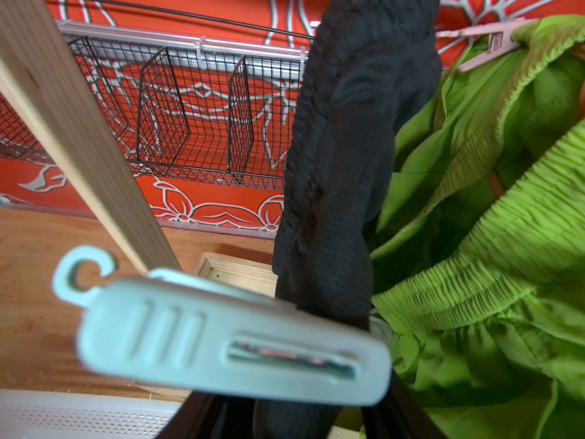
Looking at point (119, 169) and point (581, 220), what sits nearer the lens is point (581, 220).
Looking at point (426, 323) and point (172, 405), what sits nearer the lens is point (426, 323).
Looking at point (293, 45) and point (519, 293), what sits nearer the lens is point (519, 293).
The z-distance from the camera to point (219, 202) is 24 inches.
